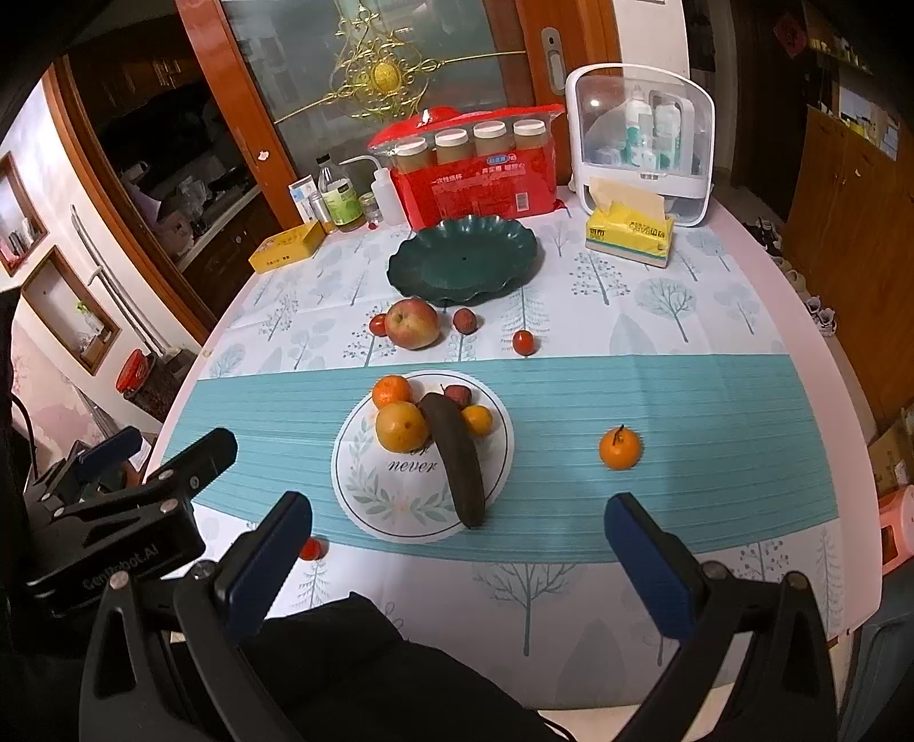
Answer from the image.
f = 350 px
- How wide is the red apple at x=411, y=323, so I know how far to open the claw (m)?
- 0.067 m.
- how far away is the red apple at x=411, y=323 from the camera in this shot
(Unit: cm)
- 41.3 cm.
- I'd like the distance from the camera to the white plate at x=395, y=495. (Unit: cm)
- 34.5 cm.
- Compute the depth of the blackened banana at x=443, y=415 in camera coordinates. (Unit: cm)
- 33.3 cm.
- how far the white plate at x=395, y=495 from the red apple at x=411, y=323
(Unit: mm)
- 202 mm.
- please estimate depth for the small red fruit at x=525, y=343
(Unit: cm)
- 39.6 cm.
